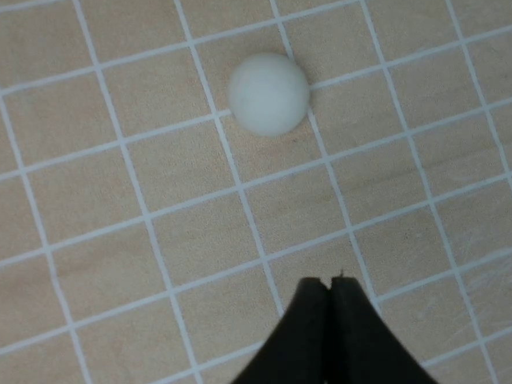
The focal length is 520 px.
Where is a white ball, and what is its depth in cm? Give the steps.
Position in the image: (269, 87)
Edges: (239, 65), (298, 124)
Size in pixels = sqrt((298 - 239)^2 + (124 - 65)^2) = 83 px
Real size: about 3.9 cm
Distance = focal length * real size / size in pixels = 520 * 3.9 / 83 = 24.4 cm
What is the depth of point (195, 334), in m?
0.257
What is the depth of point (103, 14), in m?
0.266
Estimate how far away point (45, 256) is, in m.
0.249
